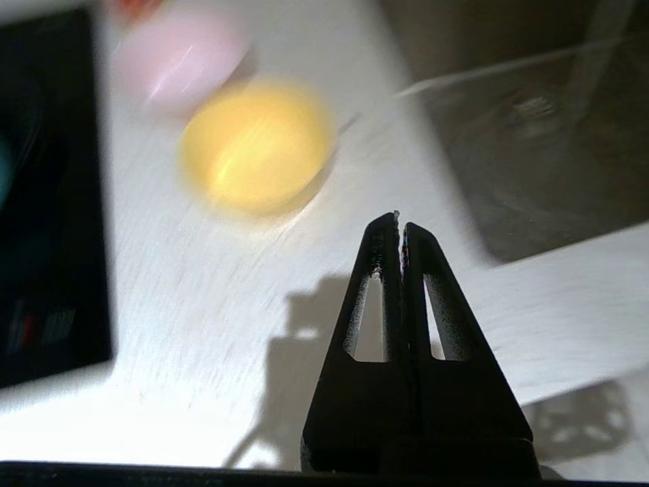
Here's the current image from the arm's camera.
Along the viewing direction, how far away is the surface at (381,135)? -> Estimated at 401 mm.
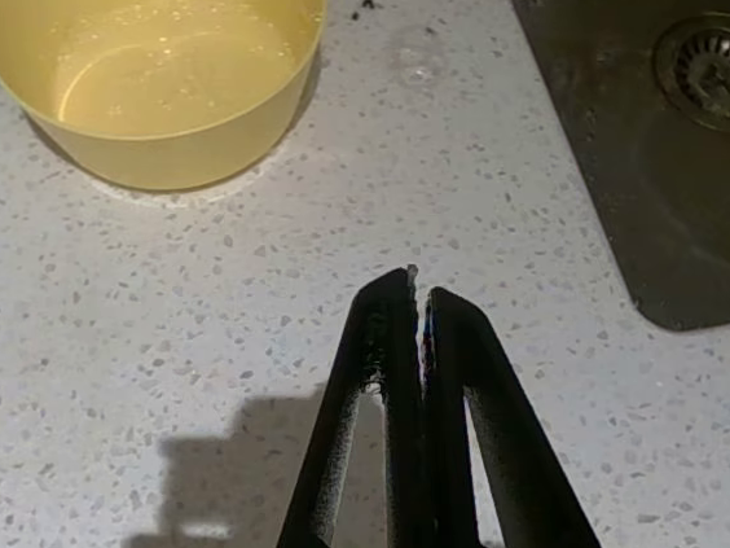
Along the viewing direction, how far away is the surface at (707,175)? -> Estimated at 603 mm.
